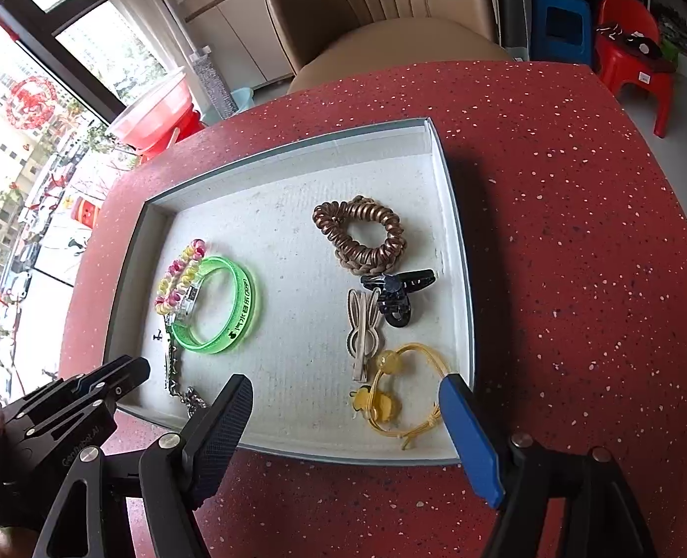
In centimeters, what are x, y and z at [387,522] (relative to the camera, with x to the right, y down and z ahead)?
(2.4, 13.4, 12.8)

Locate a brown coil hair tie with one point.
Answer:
(362, 234)

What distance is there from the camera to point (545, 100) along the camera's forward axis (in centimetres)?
20.5

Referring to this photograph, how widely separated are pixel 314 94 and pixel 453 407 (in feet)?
1.083

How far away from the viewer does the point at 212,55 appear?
107.6 centimetres

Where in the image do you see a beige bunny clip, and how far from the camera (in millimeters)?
[363, 326], 171 millimeters

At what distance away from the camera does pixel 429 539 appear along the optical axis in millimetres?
117

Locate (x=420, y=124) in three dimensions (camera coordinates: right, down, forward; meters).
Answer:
(0.052, -0.107, 0.186)

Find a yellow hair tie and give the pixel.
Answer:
[392,393]

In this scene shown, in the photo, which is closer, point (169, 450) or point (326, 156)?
point (169, 450)

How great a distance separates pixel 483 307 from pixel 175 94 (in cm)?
111.2

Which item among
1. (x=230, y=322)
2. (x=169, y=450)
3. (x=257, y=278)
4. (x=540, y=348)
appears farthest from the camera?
(x=257, y=278)

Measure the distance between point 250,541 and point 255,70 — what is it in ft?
5.474

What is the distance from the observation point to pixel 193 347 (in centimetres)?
19.1

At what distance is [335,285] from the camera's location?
19.0 cm

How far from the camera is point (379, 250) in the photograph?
6.81 inches

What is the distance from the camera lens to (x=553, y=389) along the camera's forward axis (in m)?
0.129

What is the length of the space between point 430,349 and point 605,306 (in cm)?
11.7

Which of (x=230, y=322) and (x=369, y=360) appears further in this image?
(x=230, y=322)

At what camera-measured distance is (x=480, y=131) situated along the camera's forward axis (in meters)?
0.209
